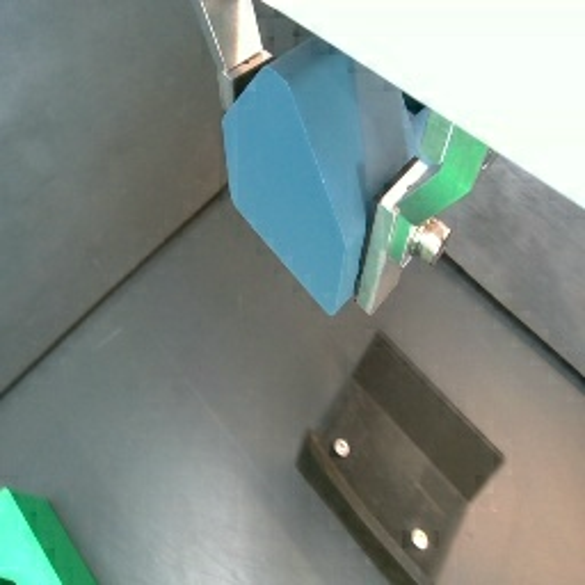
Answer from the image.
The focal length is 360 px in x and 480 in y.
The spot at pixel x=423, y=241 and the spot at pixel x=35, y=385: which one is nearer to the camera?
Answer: the spot at pixel x=423, y=241
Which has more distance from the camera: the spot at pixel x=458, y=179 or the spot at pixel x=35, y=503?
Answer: the spot at pixel x=35, y=503
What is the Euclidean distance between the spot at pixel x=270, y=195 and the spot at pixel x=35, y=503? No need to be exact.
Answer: 247 millimeters
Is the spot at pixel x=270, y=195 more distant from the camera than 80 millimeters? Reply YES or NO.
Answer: YES
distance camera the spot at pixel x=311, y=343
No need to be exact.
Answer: 336 millimeters
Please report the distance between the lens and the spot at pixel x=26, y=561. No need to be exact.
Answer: 216 millimeters
